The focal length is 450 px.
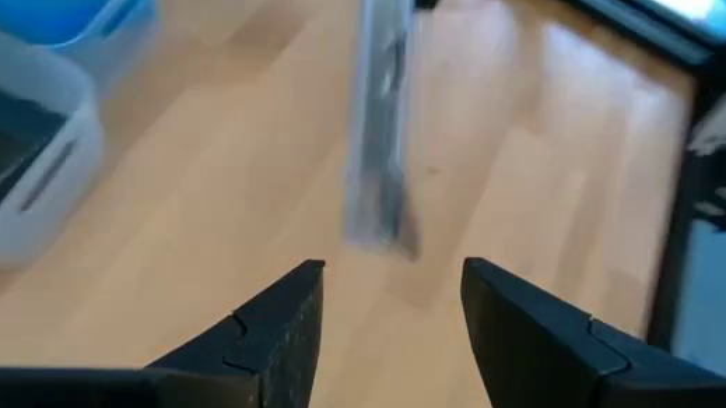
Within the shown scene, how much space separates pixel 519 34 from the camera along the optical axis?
0.557 meters

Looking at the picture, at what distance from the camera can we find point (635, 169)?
1.722 ft

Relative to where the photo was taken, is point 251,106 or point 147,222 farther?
point 251,106

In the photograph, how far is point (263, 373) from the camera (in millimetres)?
61

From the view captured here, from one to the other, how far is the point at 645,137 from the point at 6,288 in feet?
2.136

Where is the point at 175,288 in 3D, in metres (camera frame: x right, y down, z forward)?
(-0.144, 0.065, 0.339)

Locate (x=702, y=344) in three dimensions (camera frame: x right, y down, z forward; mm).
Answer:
(344, 143, 476)

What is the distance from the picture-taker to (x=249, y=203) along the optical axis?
15.00 inches

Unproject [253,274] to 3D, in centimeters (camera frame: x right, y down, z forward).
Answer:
(-8.8, 5.7, 36.0)

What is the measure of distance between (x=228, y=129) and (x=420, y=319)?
0.777ft

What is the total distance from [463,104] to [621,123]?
0.679 ft

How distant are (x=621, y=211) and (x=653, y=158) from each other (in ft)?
0.321

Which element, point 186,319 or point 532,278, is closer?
point 186,319

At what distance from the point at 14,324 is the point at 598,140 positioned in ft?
1.895

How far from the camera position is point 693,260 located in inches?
19.51

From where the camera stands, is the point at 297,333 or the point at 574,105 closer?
the point at 297,333

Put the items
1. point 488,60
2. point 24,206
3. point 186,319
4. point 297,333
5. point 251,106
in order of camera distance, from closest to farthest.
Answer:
point 297,333 < point 24,206 < point 186,319 < point 251,106 < point 488,60

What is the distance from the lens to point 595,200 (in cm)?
49.1

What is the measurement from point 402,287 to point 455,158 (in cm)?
14.7

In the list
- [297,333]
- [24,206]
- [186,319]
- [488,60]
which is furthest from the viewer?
[488,60]

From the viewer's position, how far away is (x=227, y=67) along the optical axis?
424 millimetres

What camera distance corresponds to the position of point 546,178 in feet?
1.586

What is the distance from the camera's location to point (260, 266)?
0.364 m
